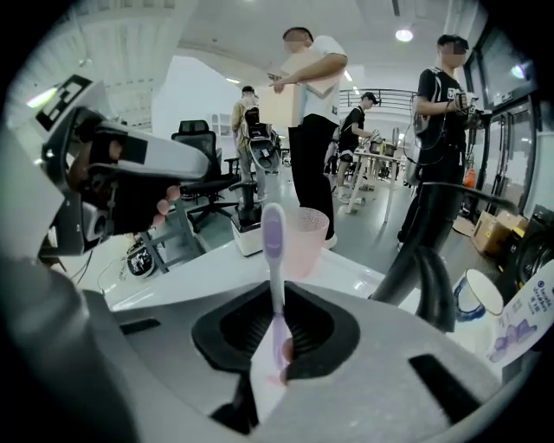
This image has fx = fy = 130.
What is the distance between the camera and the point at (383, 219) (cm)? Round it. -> 140 cm
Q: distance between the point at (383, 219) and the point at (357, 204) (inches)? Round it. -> 19 in
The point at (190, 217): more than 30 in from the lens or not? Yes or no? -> yes
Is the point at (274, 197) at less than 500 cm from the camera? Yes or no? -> yes
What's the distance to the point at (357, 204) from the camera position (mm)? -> 1809 mm
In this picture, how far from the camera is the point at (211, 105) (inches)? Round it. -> 101 in
